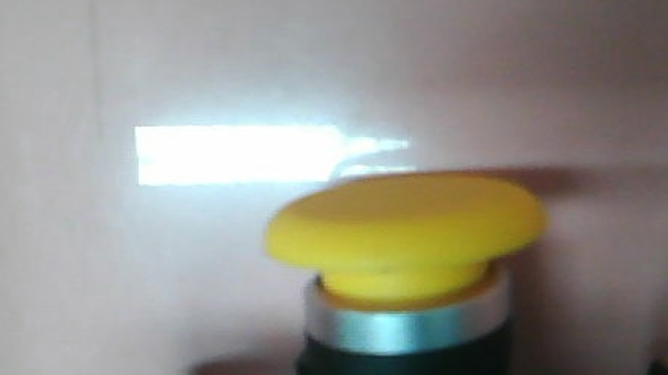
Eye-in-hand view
[request] Tell me how long the yellow cap at (x=394, y=240) is, end to end.
[reply] 3.6 cm
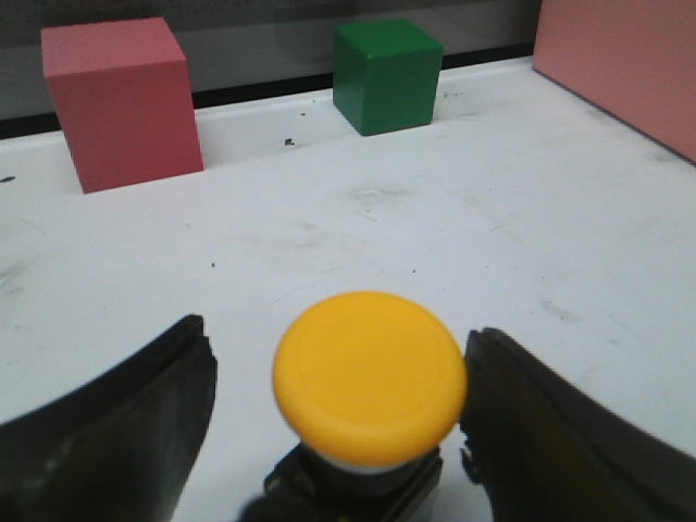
[request] Tell me how long the pink cube at (x=116, y=75) is, end to end.
[reply] 8.3 cm
